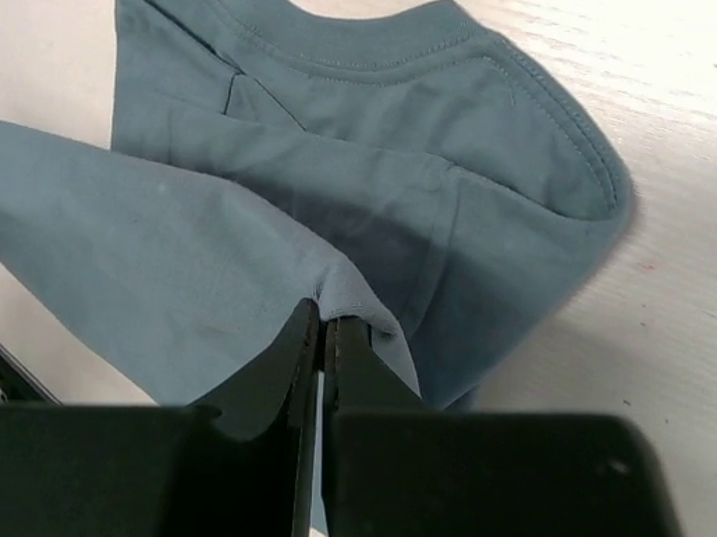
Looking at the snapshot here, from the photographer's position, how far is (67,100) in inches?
14.60

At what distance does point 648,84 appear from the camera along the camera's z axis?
179 millimetres

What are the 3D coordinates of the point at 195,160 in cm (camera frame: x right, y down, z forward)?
(-8.8, -5.9, 29.3)

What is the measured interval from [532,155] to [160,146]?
20.7 centimetres

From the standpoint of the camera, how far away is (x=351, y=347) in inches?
4.15

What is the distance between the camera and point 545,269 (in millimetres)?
208

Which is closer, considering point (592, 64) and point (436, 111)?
point (592, 64)

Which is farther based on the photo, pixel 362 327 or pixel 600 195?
pixel 600 195

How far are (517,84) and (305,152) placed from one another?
0.336 feet

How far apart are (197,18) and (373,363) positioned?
250mm

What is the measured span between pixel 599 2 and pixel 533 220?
77 millimetres

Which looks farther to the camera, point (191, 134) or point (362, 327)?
point (191, 134)

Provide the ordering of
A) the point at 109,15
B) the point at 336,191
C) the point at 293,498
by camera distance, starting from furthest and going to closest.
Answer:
the point at 109,15, the point at 336,191, the point at 293,498

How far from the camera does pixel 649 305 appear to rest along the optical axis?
0.635 feet

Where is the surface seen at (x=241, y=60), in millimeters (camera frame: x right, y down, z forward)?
(-59, -104, 269)

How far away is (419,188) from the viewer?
0.751 ft

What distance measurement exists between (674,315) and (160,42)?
28.3 centimetres

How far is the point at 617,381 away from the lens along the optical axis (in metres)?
0.206

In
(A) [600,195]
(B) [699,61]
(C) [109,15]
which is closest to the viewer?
(B) [699,61]

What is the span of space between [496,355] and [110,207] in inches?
6.32

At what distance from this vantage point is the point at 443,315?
9.34 inches

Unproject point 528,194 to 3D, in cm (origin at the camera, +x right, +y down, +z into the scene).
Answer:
(6.4, -2.8, 20.6)

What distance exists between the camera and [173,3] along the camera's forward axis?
286 millimetres
